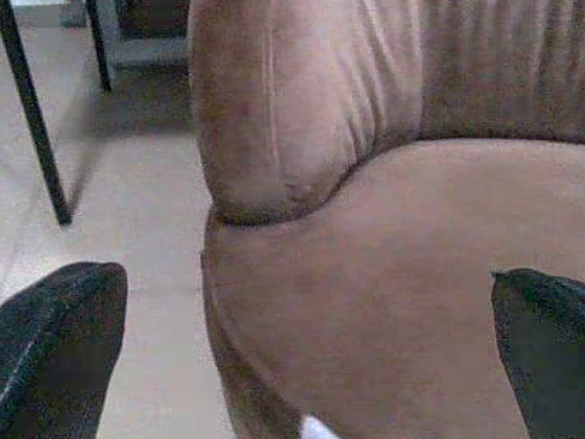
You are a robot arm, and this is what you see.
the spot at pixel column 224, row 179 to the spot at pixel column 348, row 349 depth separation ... 8.8 centimetres
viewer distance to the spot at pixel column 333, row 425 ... 47.3 centimetres
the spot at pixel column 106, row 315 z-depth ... 9.3 centimetres
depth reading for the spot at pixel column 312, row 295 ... 54.7 centimetres
